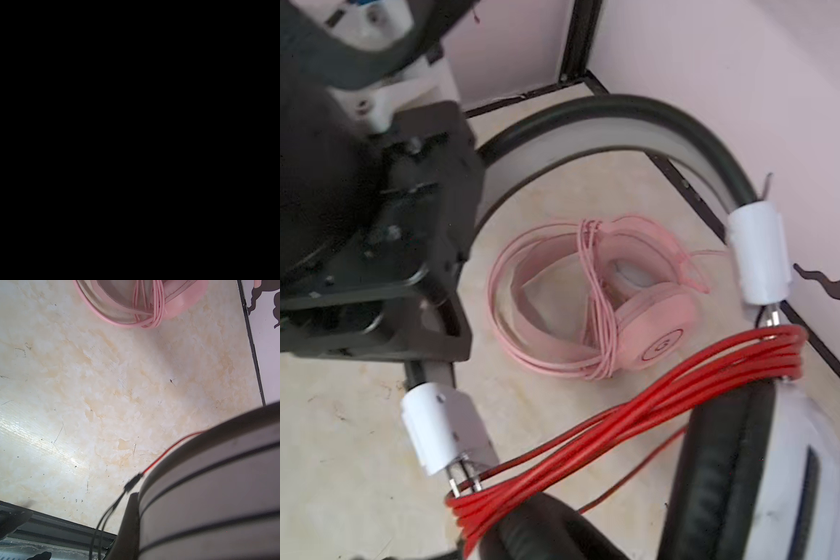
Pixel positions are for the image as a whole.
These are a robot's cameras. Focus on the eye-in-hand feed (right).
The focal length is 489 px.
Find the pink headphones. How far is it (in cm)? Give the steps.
Position in the image: (643, 319)
Edges: (589, 218), (608, 378)
Size in the image = sqrt((608 - 589)^2 + (378 - 218)^2) = 161 px
Physical size ≈ 17.3 cm
Depth = focal length * physical size / size in the image = 489 * 17.3 / 161 = 52.5 cm
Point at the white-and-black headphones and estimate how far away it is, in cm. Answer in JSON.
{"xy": [764, 523], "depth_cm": 13.7}
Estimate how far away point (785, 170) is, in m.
0.61
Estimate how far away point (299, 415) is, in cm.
46.3
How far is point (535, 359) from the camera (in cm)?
49.9
